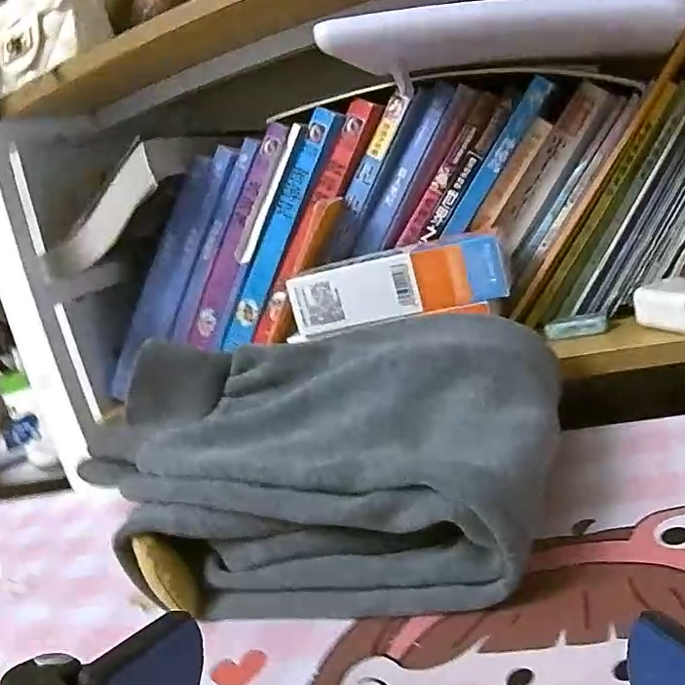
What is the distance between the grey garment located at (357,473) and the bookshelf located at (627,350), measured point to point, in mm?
About 209 mm.
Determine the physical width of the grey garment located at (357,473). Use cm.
About 19.3 cm.
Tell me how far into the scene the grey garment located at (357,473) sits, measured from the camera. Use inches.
About 10.8 in.
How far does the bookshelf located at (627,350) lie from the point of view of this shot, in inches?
About 16.0 in.
